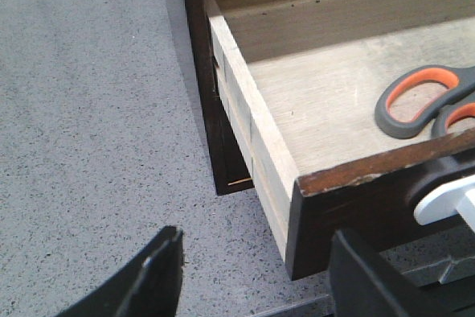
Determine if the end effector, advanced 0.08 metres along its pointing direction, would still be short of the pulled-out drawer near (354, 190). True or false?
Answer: false
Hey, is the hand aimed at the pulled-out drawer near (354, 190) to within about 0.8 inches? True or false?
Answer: false
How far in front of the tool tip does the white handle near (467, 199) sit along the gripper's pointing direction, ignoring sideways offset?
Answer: 2.0 inches
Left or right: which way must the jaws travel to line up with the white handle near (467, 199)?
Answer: right
